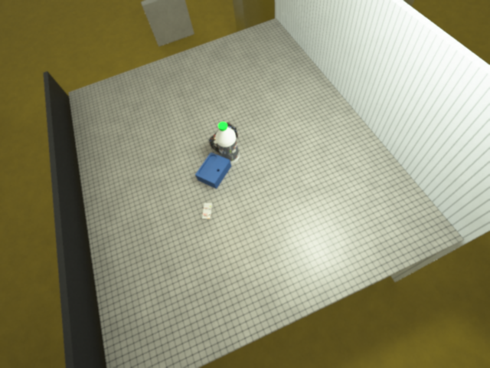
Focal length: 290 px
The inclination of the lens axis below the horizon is 60 degrees.
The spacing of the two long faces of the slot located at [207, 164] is 3.0 cm.
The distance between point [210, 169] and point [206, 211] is 15.6 cm.
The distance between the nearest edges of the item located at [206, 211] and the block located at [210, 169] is 6.1 cm.
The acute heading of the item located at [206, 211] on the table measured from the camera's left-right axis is 86 degrees.
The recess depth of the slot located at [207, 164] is 0.7 cm.
